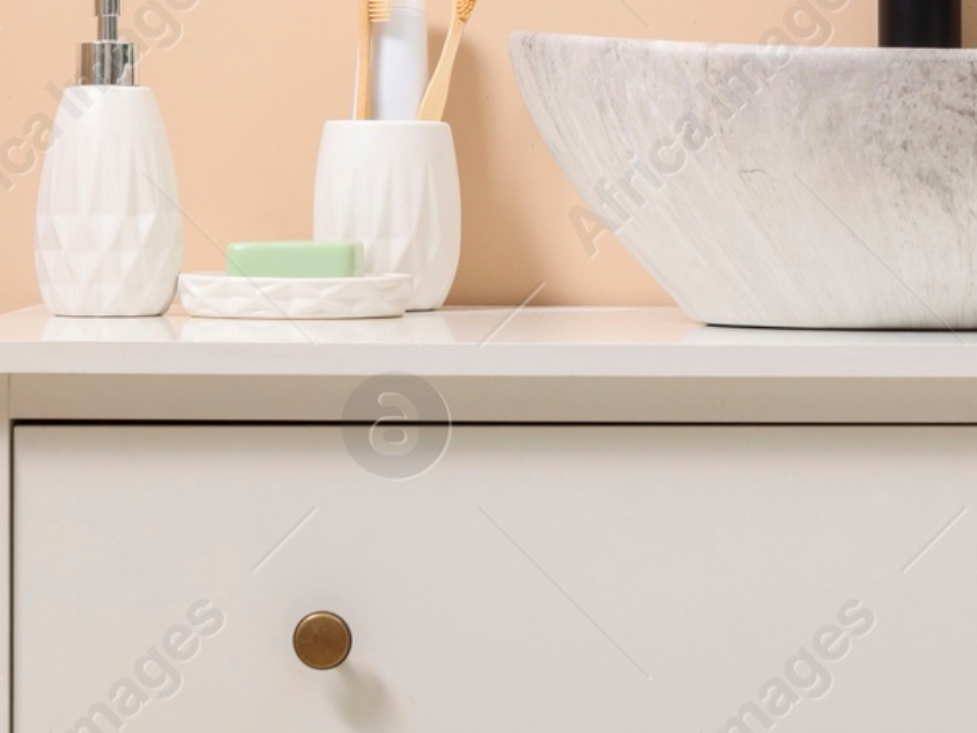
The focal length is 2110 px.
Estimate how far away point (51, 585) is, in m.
0.958
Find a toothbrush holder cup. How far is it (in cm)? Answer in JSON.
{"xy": [392, 200], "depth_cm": 114.6}
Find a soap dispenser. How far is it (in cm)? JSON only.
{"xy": [109, 182], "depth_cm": 109.2}
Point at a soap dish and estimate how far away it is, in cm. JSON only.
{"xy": [293, 296], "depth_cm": 104.5}
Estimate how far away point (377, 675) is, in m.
0.957
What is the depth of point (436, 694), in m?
0.956
